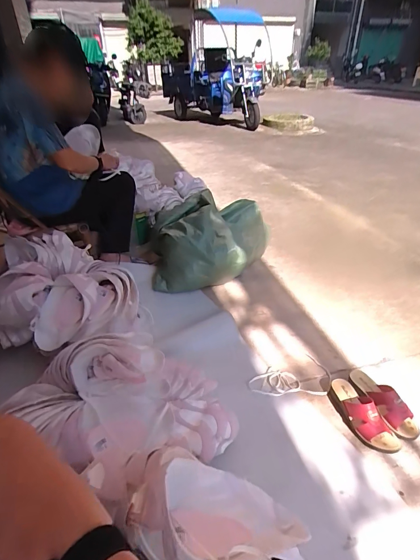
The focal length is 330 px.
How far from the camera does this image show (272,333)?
3.949 ft

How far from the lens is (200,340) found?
3.658ft

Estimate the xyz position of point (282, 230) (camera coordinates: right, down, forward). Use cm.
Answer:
(43.1, -29.3, 194.0)

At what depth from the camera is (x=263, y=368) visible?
1059 millimetres

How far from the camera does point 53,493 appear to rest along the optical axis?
0.797 ft

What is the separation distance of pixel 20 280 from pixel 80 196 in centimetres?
53.2

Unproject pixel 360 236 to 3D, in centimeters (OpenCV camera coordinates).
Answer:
(84.6, -24.5, 185.1)

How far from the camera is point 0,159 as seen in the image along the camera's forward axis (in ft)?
4.031

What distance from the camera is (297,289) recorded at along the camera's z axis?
1451 mm

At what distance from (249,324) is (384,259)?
0.888 m

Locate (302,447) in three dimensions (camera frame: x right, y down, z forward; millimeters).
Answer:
(239, 433, 851)

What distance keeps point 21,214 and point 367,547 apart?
1.450m

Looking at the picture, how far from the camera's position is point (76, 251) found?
1115 millimetres

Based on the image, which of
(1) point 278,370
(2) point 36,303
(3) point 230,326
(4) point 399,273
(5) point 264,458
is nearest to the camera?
(5) point 264,458

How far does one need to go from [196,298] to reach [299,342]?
1.491 feet

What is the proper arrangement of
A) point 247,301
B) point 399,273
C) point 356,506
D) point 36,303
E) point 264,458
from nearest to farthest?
1. point 356,506
2. point 264,458
3. point 36,303
4. point 247,301
5. point 399,273

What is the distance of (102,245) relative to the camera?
1.531m

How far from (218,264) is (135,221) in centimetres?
52.4

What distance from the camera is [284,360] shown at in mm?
1092

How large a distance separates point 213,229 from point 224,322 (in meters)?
0.381

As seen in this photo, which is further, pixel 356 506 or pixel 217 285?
pixel 217 285

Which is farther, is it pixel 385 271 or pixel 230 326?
pixel 385 271

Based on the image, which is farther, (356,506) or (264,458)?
(264,458)
